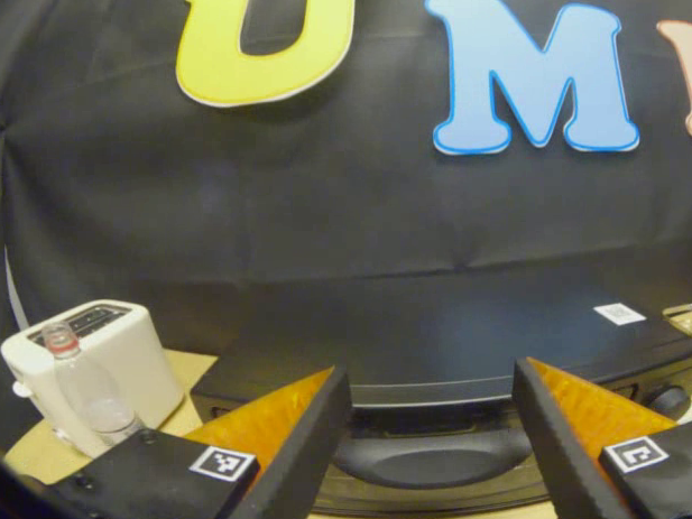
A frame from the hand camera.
Tell me which of pixel <519, 234> and pixel <369, 288> is more distant from the lens.
Answer:
pixel <519, 234>
Say the depth of pixel <629, 103>. (Unit: m) A rough figure will do.
Answer:
approx. 0.42m
Which is at less depth: pixel <617, 26> or pixel <568, 363>?
Answer:
pixel <568, 363>
How far is pixel <617, 26> from pixel <568, 363>, in m? A rough figure will do.
Answer:
approx. 0.70m
Could you estimate how far pixel <533, 216> is from the camera, in m? A rough figure will do.
Answer:
approx. 0.49m
